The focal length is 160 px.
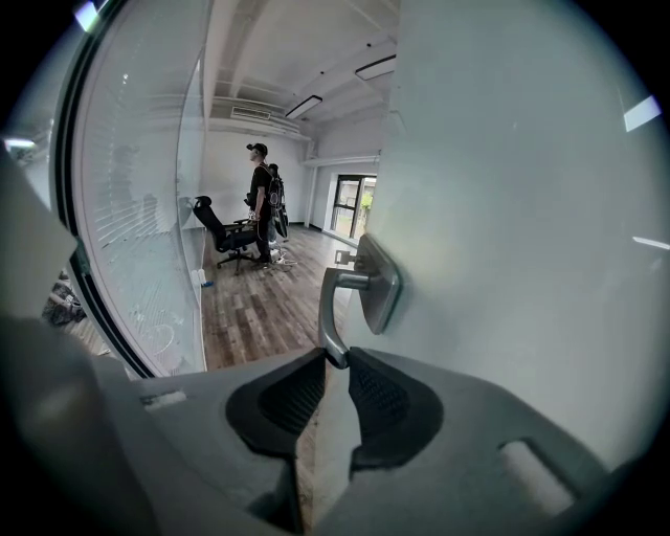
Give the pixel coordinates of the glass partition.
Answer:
[137,210]

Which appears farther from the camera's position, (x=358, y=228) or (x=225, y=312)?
(x=358, y=228)

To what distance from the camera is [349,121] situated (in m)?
3.504

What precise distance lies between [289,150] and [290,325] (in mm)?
5503

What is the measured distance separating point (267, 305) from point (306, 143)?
5.655 meters

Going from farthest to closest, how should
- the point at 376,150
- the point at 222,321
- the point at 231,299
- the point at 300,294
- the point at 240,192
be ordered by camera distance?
the point at 240,192, the point at 376,150, the point at 300,294, the point at 231,299, the point at 222,321

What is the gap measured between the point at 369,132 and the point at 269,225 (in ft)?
10.972

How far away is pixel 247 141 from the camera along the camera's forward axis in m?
3.540

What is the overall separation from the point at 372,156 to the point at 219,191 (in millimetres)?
4150

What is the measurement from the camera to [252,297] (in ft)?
5.745

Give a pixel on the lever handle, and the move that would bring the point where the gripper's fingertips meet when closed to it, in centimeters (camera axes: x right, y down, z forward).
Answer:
[329,304], offset (0.1, -2.3, 2.4)

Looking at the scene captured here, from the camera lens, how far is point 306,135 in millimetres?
4361

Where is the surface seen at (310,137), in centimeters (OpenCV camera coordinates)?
(-89.4, -450.1, 447.3)

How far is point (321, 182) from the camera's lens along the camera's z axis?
5.040 meters

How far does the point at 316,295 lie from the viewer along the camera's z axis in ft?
6.684

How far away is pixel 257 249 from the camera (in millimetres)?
3079

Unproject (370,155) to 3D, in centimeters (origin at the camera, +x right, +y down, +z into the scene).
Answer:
(71.9, -243.2, 292.9)

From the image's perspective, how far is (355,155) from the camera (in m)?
3.257

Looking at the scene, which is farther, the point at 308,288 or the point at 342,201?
the point at 342,201
